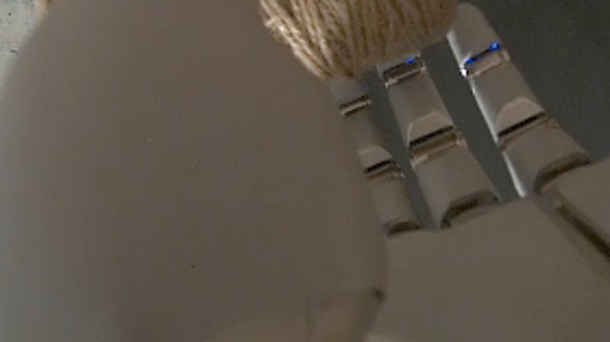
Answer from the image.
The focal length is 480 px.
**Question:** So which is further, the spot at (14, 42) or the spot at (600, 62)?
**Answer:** That's the spot at (14, 42).

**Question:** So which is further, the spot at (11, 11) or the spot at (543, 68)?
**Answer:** That's the spot at (11, 11).

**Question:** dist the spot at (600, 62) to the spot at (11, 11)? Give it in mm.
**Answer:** Close to 770 mm.

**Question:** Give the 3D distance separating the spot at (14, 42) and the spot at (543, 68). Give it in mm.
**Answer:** It comes to 730 mm.

